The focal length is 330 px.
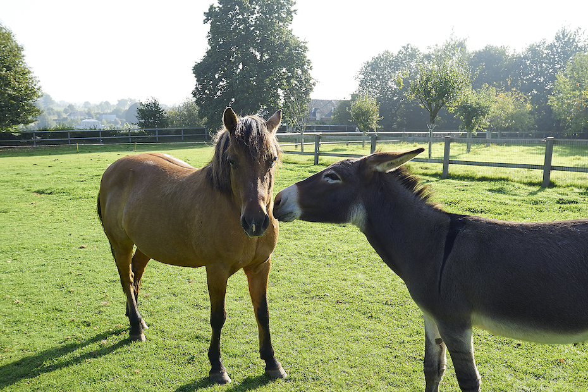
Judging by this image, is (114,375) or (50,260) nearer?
(114,375)

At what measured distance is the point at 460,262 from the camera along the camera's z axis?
2.37 meters

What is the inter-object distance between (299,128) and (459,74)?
2269 cm

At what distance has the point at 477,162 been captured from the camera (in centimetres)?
1245

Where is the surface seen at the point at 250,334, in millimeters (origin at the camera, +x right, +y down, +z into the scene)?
(-541, 1727, 4129)

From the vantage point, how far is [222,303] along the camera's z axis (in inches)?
133

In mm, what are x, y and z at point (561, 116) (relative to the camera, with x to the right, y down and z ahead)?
(36270, -10834, 44750)

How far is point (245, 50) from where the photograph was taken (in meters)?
38.6

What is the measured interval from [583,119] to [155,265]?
50979 mm

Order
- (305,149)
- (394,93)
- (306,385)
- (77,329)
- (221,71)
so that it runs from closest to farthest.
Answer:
(306,385)
(77,329)
(305,149)
(221,71)
(394,93)

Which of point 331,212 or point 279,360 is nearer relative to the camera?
point 331,212

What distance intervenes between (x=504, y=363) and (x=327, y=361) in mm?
1829

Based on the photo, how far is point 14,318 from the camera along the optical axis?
178 inches

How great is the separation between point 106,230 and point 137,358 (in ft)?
5.84

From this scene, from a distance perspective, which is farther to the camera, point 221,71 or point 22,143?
point 221,71

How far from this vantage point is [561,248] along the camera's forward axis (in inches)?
85.5

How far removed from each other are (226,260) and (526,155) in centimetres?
1633

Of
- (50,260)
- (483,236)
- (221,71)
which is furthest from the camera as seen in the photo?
(221,71)

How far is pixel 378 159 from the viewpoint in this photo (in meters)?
2.66

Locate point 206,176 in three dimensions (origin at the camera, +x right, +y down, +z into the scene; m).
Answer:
(-0.95, -0.21, 3.57)

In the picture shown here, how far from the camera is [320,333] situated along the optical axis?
159 inches

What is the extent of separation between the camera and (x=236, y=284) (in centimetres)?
547

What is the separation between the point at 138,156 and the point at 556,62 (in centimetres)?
8455
